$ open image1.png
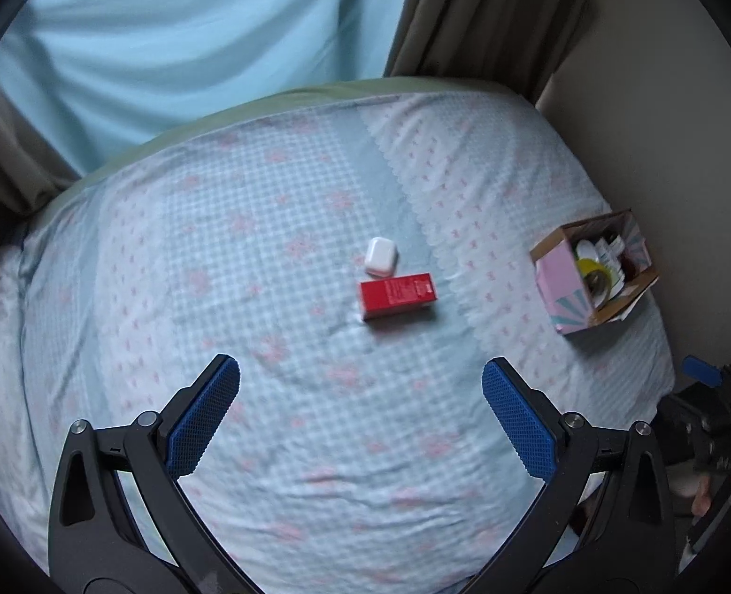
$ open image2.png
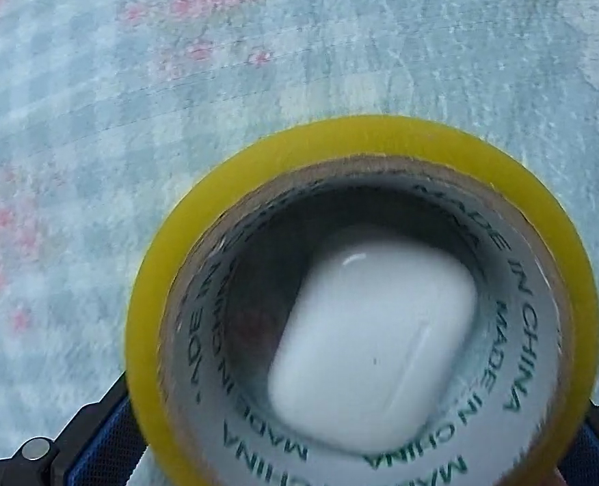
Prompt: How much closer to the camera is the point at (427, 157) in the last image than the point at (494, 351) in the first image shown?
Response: 34.5 centimeters

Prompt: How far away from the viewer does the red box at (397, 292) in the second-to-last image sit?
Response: approx. 38.0 centimeters

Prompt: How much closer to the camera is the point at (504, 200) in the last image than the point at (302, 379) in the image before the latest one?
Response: 30.5 centimeters

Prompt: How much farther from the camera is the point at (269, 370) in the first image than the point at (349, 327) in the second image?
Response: 27.9 centimeters

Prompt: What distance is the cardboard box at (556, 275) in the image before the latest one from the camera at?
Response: approx. 40.7 centimeters

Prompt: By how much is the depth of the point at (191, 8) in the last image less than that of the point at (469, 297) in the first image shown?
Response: 32.8 centimeters

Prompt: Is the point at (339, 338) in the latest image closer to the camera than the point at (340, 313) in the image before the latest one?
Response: yes

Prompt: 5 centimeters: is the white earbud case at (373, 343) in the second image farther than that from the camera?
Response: yes

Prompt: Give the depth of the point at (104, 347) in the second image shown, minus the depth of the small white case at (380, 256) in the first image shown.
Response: -31.6 centimeters

